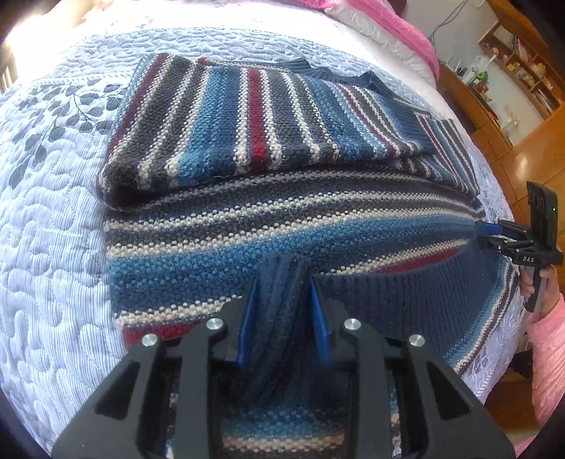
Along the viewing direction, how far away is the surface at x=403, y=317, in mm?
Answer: 131 mm
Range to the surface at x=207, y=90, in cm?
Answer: 16.5 cm
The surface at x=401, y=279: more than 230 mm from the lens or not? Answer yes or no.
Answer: No
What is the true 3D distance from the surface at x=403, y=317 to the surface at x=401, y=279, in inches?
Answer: 1.1 in
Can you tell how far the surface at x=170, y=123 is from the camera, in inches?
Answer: 5.4 in
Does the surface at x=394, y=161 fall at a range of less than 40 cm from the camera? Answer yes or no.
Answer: Yes
